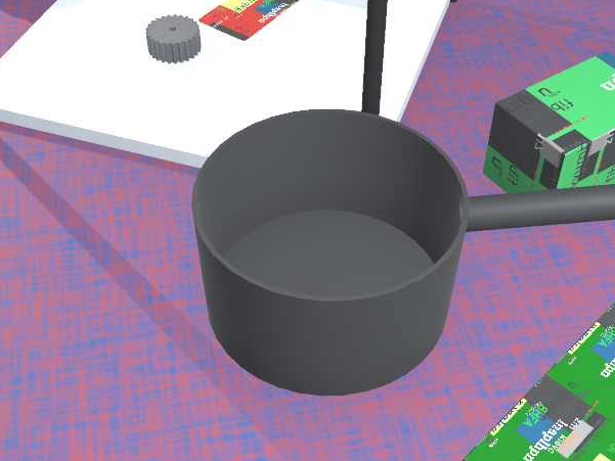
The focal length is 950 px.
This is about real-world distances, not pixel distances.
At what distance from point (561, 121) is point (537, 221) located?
0.427ft

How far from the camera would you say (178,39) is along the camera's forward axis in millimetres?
804

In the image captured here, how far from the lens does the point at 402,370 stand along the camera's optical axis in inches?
23.57

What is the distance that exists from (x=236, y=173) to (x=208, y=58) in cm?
21.2

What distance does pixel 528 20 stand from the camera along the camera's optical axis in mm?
888

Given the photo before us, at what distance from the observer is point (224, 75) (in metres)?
0.802

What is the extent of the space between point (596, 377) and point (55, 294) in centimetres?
36.2

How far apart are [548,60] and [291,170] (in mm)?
307

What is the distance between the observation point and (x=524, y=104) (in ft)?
2.249

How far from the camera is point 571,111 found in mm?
680

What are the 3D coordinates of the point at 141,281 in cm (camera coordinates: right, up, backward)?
(-11.4, -3.5, -66.0)

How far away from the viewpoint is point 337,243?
0.680 metres

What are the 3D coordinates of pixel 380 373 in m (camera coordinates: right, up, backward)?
(0.045, -0.089, -0.587)

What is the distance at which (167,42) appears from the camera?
2.627ft

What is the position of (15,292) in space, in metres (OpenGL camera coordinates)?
(-0.198, -0.042, -0.652)

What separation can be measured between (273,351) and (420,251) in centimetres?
15.5

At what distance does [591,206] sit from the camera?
0.564 m
